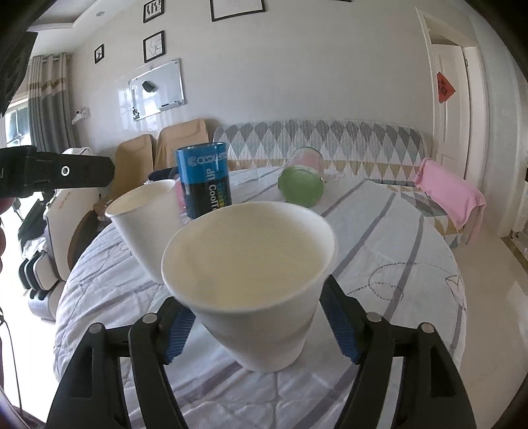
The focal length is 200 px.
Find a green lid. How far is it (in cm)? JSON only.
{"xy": [301, 185], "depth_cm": 26.3}
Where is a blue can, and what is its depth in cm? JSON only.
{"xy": [204, 172], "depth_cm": 21.7}
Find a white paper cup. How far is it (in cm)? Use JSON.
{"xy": [244, 258], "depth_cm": 10.4}
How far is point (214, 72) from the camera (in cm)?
117.7
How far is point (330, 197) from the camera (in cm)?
29.7
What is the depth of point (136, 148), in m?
1.50
